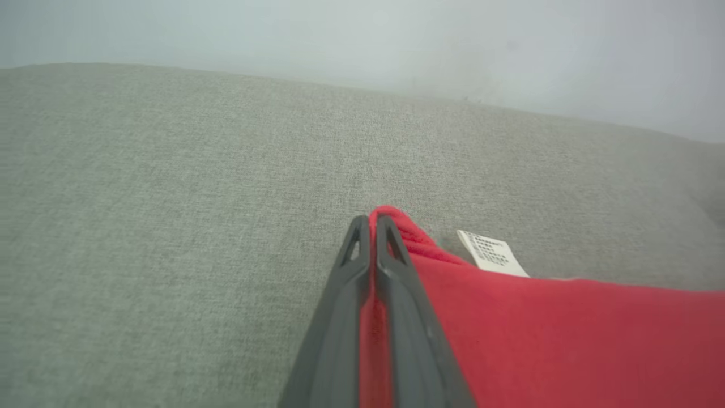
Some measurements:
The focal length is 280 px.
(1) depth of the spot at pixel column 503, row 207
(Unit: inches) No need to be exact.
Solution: The depth is 6in.
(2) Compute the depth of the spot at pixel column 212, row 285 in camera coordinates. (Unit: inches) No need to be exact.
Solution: Looks like 5in.
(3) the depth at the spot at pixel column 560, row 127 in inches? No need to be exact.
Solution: Close to 10in.
